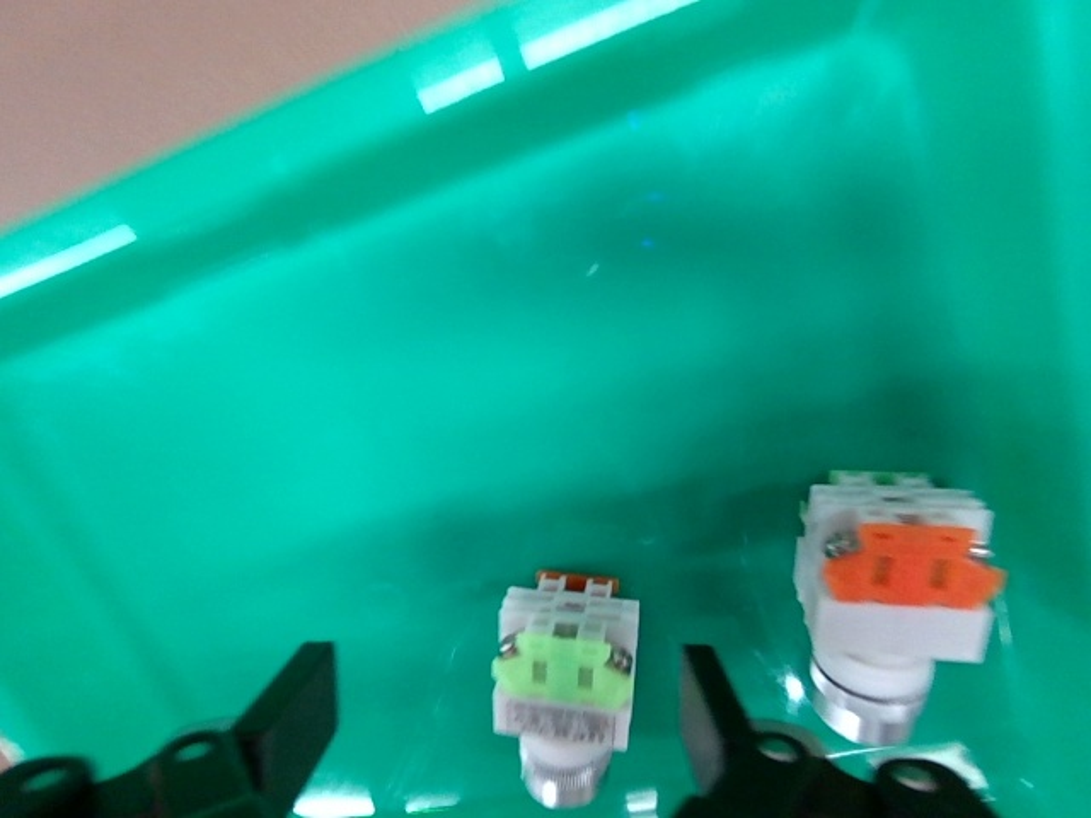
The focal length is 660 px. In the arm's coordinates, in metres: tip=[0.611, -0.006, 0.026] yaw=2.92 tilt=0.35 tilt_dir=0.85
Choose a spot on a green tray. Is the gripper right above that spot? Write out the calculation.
Green tray: pixel (563, 285)
Where the gripper would land: (516, 643)
Offset right in the image ~ 0.009 m
Offset up in the image ~ 0.088 m
Image right, in the arm's axes = (cos(yaw), sin(yaw)) = (cos(2.92), sin(2.92)) = (-0.976, 0.220)
Image up, in the arm's axes = (-sin(yaw), cos(yaw)) = (-0.220, -0.976)
Move = offset right * image right + offset up * image up = 0.009 * (-0.976, 0.220) + 0.088 * (-0.220, -0.976) = (-0.028, -0.084) m
New position = tip + move = (0.611, -0.006) + (-0.028, -0.084) = (0.583, -0.090) m
Length of the move = sqrt((-0.028)**2 + (-0.084)**2) = 0.089 m
Lined up (within 0.02 m)? 0.089 >= 0.02, so no
